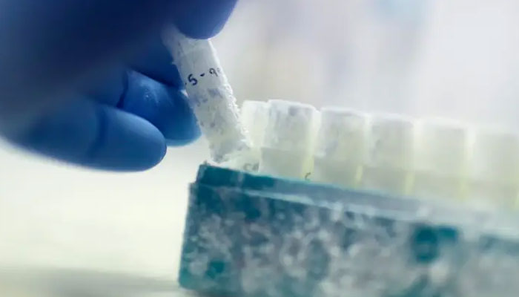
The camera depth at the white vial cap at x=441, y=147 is 10.7 inches.
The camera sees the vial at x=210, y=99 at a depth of 10.7 inches.
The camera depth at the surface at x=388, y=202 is 10.2 inches.
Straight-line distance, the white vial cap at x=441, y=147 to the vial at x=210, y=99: 2.4 inches.
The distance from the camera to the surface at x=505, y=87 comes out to 12.4 inches.
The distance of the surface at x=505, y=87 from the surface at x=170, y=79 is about 3.9 inches.
